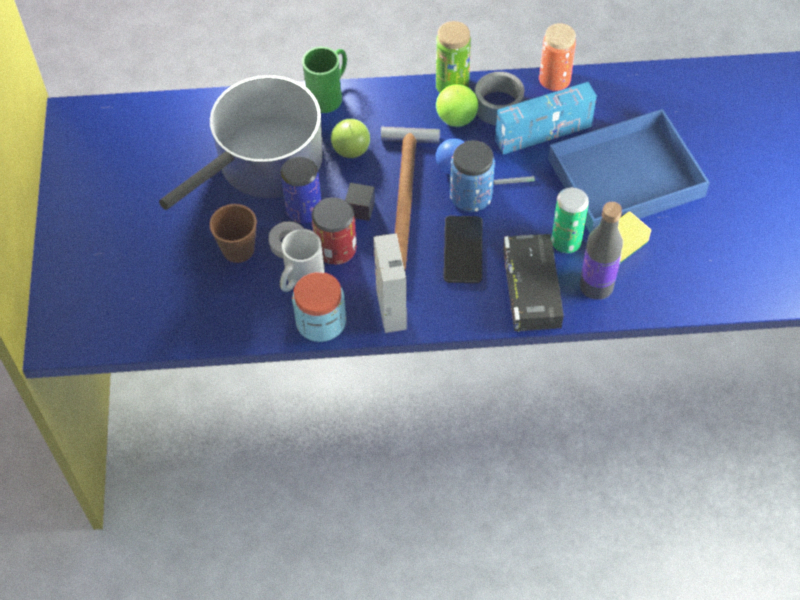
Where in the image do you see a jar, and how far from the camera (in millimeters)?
(452, 55), 2493 millimeters

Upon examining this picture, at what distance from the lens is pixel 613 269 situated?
89.83 inches

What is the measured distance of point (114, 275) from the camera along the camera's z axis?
239.5 cm

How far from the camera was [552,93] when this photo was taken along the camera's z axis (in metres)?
2.486

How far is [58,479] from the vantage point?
9.636 ft

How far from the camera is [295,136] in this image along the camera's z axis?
2552 mm

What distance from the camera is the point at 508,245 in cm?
236.8

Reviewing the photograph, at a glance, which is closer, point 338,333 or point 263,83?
point 338,333

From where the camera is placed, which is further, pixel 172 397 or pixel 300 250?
pixel 172 397

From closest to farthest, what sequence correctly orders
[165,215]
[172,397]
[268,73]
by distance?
[165,215] < [172,397] < [268,73]

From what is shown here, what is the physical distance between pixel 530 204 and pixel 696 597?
93.3 centimetres

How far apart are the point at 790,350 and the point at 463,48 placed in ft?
3.757

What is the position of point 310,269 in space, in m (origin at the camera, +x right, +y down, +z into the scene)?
(-0.156, -0.053, 2.326)

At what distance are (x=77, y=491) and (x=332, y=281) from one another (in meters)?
0.810

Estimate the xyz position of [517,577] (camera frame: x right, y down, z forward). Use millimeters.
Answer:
(247, 583, 2805)

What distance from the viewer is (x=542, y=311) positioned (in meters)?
2.295

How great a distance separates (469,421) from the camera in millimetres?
2999

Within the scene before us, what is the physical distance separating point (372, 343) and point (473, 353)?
808mm
